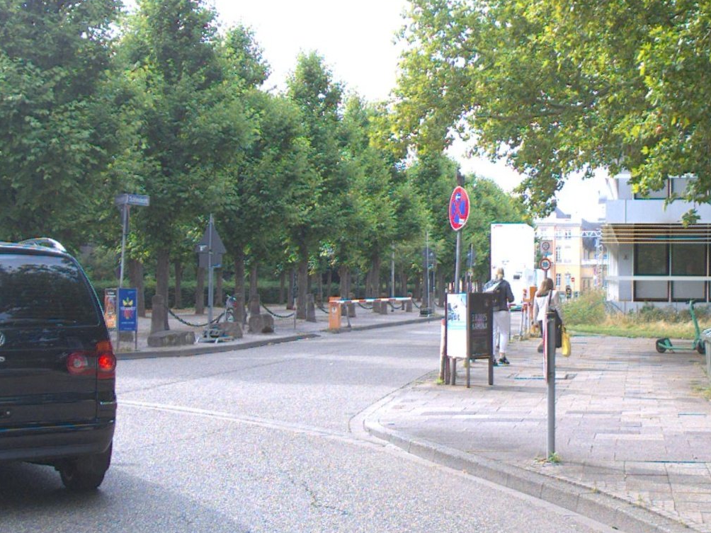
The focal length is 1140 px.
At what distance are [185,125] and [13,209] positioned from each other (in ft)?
26.3

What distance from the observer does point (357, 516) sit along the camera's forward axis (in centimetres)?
729

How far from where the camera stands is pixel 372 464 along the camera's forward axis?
30.7 feet

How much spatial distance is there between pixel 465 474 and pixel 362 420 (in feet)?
11.8

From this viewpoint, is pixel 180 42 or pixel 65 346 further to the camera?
pixel 180 42

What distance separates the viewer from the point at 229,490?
8.34m

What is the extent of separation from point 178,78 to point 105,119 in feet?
21.1

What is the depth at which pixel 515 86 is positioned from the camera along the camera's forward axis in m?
24.0

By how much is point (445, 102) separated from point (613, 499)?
1895cm

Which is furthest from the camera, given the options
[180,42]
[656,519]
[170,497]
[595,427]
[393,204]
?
[393,204]

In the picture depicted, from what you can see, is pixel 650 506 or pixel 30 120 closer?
pixel 650 506

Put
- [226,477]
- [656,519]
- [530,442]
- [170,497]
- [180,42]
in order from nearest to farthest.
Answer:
1. [656,519]
2. [170,497]
3. [226,477]
4. [530,442]
5. [180,42]

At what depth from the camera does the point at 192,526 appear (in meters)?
7.17

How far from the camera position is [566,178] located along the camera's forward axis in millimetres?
30429

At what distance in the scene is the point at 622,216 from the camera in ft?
140

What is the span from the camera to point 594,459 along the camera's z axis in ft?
28.5

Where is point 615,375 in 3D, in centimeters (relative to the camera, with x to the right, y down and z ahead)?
(411, 165, 1789)

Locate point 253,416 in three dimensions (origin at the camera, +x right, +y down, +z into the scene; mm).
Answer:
(-1126, 1588, 12803)

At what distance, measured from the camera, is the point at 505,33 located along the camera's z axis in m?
24.8

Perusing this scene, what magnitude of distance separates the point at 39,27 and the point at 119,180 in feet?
13.2

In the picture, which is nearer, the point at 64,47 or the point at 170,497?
the point at 170,497

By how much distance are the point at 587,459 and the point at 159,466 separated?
11.4 ft

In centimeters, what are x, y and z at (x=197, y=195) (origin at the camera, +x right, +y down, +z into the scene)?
(-420, -182, 3099)
